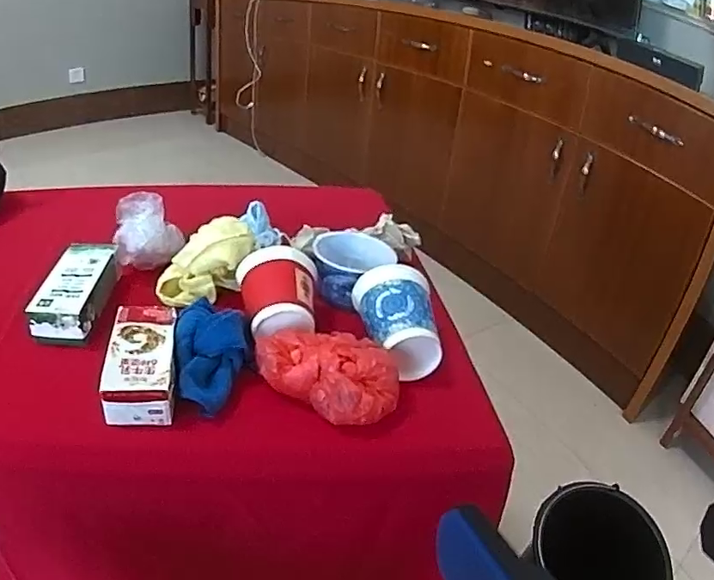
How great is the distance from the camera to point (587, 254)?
122.2 cm

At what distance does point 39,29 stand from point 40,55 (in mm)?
152

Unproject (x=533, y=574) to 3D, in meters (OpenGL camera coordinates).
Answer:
(0.038, -0.052, -0.087)

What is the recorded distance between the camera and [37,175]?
6.205ft

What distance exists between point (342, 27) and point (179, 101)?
1.599m

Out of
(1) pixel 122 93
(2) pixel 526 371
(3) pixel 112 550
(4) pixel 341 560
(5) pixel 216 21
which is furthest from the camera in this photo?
(1) pixel 122 93

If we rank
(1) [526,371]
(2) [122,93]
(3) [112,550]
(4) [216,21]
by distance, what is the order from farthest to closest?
(2) [122,93] → (4) [216,21] → (1) [526,371] → (3) [112,550]

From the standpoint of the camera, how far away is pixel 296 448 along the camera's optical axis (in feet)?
1.182

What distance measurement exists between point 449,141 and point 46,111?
222.0 cm

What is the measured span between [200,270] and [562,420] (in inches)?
38.22

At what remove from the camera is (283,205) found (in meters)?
0.716

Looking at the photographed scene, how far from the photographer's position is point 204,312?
41.3 centimetres

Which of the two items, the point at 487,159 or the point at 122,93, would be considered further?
the point at 122,93

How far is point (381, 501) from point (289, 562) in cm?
10.7

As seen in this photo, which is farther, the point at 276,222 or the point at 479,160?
the point at 479,160

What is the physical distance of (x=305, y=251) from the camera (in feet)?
1.866

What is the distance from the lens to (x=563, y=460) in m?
1.032

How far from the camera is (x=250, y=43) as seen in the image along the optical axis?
7.016 ft

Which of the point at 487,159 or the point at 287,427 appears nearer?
the point at 287,427

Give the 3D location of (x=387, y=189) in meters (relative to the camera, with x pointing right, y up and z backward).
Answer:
(0.110, 0.336, -1.753)

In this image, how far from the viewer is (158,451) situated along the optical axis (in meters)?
0.335

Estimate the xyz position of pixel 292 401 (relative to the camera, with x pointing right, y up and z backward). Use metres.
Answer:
(-0.049, -0.086, -0.399)

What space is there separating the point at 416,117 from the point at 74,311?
1.360 metres
